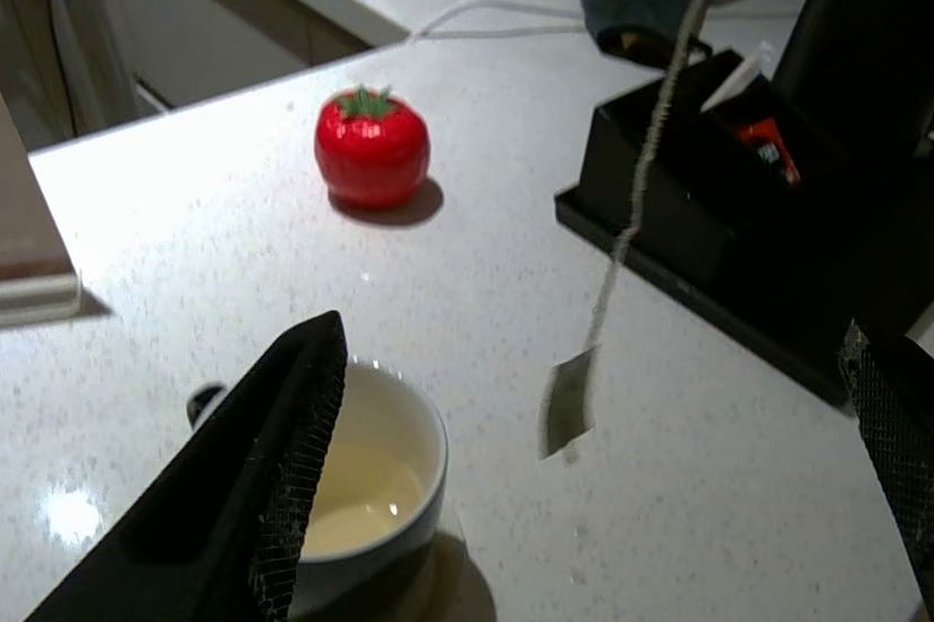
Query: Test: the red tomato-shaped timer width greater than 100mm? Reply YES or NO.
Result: NO
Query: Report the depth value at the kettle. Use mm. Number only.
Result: 493
